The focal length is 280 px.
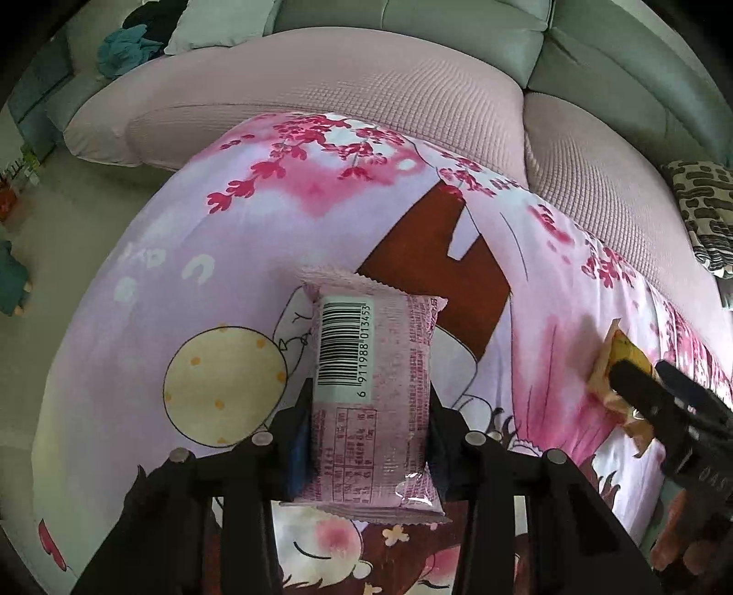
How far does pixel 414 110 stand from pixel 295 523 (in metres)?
0.380

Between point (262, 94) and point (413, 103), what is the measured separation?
203mm

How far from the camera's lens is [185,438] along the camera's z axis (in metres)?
0.107

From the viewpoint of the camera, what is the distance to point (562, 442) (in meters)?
0.126

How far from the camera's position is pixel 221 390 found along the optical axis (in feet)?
0.384

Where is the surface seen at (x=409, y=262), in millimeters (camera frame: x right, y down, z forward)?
(24, -29, 153)

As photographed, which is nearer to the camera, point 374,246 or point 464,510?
point 464,510

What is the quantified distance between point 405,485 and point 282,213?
158mm

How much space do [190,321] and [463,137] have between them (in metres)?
0.309

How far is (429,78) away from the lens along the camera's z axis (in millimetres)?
306

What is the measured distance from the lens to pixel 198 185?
168mm

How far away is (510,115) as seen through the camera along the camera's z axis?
12.51 inches

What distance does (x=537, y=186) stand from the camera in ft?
0.862

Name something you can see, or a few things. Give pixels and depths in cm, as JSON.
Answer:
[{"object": "pink snack pack", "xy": [374, 403], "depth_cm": 8.9}, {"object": "sofa", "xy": [320, 92], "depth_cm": 26.8}, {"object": "flowered cloth", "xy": [228, 238], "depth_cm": 15.1}]

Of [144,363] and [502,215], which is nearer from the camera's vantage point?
[144,363]

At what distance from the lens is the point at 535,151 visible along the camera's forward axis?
0.291 metres

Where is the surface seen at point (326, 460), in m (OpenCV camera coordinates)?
(-0.013, 0.048, 0.083)

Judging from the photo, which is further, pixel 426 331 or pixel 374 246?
pixel 374 246
